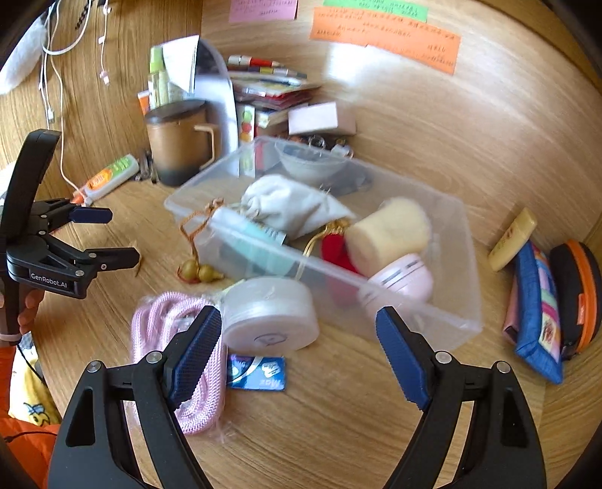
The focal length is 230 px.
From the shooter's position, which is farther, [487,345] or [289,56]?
[289,56]

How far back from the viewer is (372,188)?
25.1 cm

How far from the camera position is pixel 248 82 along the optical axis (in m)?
0.242

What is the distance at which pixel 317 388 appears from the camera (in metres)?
0.154

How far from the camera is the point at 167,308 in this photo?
0.525ft

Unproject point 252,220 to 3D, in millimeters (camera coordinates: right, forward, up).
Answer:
(-38, 198, 26)

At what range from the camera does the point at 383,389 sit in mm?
154

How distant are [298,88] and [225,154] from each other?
0.141m

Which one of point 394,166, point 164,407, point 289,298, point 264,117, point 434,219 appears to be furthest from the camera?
point 394,166

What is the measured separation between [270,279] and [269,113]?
0.227 m

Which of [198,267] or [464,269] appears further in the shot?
[198,267]

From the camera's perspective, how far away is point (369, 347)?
18.0cm

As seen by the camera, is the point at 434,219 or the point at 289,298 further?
the point at 434,219

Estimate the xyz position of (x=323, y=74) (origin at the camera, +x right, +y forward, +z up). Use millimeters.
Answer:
(38, 272, 261)

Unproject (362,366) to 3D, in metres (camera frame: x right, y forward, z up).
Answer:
(0.054, 0.168, -0.095)

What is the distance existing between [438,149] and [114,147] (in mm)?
534

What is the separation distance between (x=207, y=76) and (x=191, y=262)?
244mm

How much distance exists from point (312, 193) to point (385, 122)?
0.185m

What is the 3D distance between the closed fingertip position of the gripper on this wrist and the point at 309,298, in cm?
2.2

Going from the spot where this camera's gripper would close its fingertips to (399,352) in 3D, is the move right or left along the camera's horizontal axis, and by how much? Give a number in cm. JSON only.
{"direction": "right", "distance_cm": 3.9}

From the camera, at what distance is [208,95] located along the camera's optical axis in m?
0.253

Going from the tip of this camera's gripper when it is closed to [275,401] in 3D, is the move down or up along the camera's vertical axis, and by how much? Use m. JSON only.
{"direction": "down", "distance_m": 0.075}

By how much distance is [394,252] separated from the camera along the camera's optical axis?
0.597 ft

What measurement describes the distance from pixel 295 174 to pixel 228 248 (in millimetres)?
163

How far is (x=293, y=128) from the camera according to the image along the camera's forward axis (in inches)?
10.98

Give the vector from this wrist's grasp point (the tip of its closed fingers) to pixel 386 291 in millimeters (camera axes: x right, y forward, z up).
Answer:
(52, 0, 12)

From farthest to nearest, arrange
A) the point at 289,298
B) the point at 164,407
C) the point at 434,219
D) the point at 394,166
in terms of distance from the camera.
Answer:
the point at 394,166 → the point at 434,219 → the point at 289,298 → the point at 164,407
